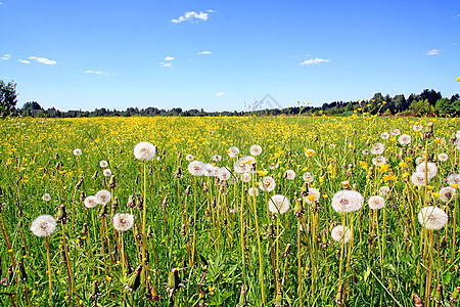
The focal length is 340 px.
[request] Say how far the dandelion seed at (347, 201) is from the point at (47, 226). Answer in cm.
[reply] Approximately 45.6 centimeters.
[request] depth of the dandelion seed at (347, 201)
Answer in cm.
[reply] Approximately 49.4 centimeters.
[request] what is distance of the point at (341, 202) to the camera
Answer in cm.
[reply] Approximately 49.6 centimeters.
